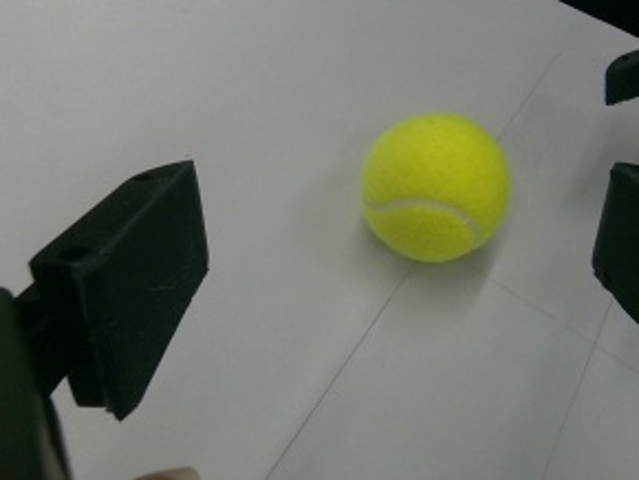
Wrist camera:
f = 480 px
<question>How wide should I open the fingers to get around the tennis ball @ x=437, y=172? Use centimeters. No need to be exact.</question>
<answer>6 cm or so.</answer>
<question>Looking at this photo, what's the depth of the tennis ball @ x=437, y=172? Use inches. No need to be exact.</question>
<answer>I'd estimate 7 in.</answer>
